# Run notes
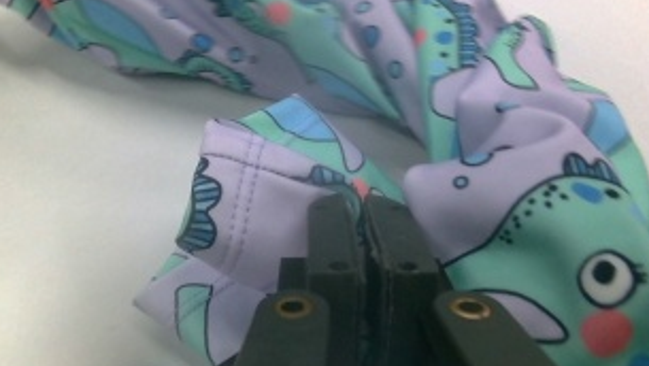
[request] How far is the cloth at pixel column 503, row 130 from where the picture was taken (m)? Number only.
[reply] 0.101
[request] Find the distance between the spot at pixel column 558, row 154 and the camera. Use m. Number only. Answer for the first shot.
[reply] 0.090
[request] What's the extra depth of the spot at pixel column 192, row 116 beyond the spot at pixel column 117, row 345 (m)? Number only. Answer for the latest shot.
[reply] 0.060
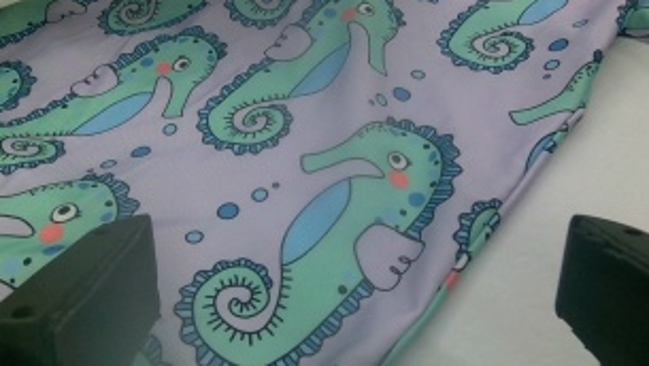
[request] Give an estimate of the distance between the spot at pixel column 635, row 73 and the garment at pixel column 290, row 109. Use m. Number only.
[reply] 0.153
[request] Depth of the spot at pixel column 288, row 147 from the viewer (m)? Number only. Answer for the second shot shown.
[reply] 0.187
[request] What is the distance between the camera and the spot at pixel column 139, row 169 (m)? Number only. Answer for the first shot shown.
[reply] 0.181
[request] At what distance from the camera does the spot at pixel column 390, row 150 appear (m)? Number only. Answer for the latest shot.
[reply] 0.181
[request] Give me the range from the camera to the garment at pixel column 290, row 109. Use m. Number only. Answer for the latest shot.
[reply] 0.200
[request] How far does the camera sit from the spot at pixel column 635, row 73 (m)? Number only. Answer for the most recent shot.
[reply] 0.208
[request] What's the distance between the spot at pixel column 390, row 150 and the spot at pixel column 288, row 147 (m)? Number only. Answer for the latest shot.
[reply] 0.041
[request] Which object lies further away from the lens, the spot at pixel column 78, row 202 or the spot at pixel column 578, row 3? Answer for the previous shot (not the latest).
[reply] spot at pixel column 578, row 3
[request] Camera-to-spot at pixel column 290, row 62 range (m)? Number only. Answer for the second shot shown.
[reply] 0.218
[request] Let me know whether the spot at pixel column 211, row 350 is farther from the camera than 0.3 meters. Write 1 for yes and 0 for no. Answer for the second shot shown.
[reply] 0
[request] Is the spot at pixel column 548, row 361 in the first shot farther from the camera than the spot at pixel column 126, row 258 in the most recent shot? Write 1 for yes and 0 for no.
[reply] 0
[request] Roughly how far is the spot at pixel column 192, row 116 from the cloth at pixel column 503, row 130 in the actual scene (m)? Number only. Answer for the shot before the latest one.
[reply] 0.138
